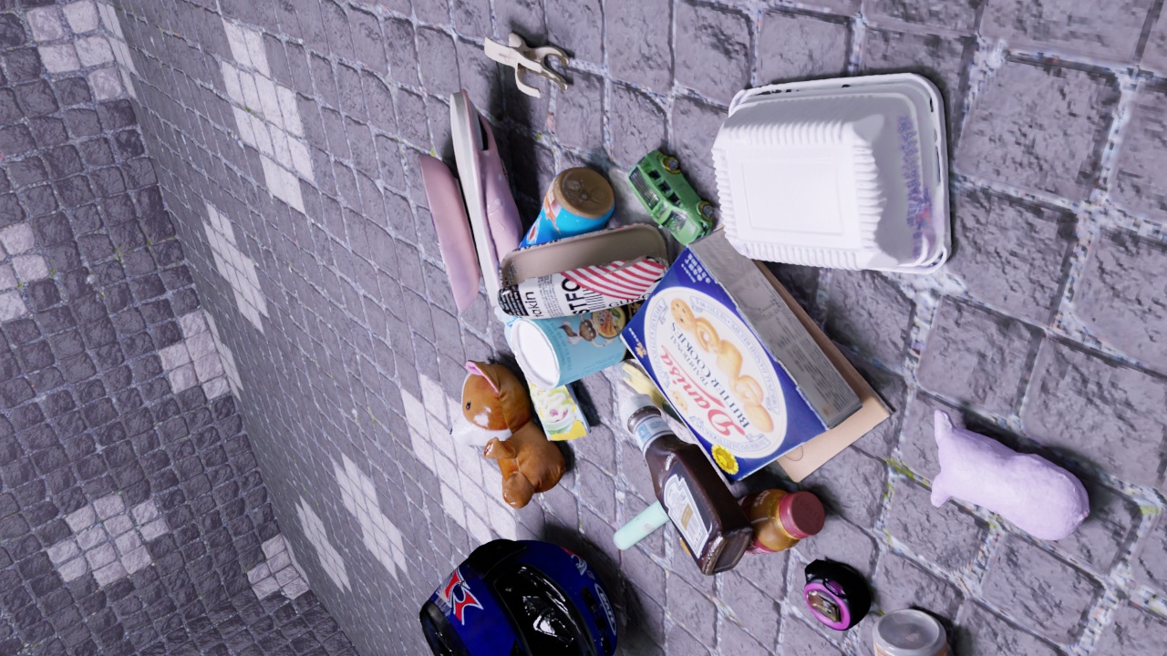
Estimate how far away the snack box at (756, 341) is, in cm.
72.6
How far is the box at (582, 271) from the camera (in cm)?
78.6
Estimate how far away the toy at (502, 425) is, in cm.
110.8
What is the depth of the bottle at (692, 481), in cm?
81.7
